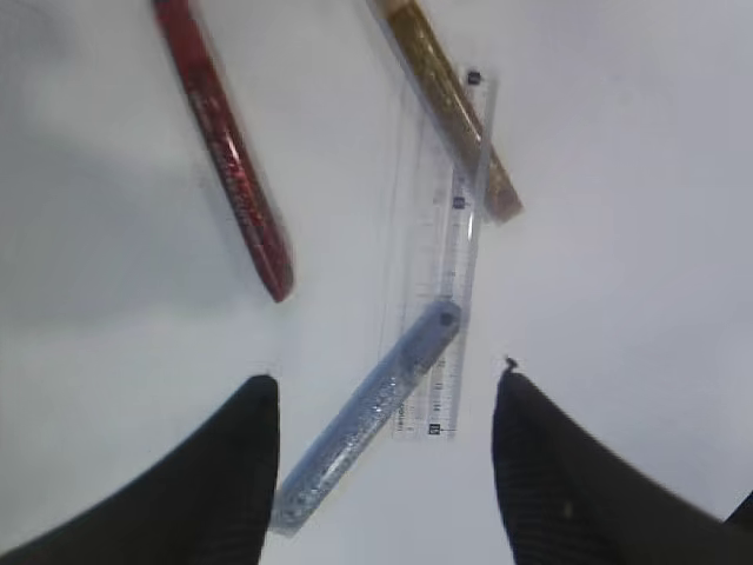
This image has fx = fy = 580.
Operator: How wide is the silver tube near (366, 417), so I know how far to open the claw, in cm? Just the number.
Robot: 1.9
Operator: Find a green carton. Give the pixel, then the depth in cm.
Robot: Not visible
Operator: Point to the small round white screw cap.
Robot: No small round white screw cap in view
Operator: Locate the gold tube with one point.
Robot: (453, 99)
